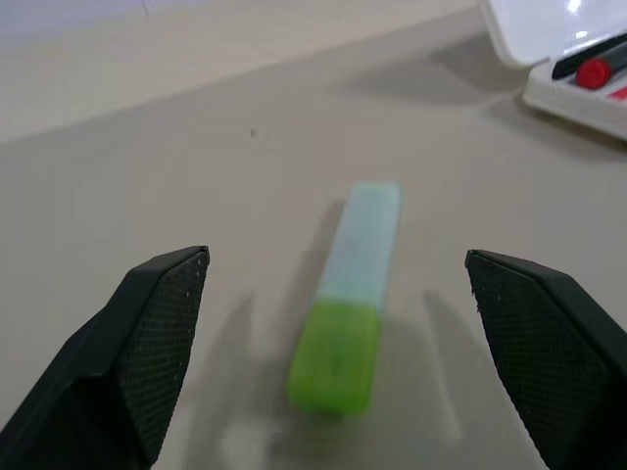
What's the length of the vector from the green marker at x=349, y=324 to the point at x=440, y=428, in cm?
Around 4.0 cm.

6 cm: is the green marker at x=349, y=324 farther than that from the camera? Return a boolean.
True

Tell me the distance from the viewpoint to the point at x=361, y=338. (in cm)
Around 12.2 cm.

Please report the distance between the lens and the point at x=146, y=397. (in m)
Around 0.066 m.

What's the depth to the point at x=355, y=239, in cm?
Around 15.6 cm.

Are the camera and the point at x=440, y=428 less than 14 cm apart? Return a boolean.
True

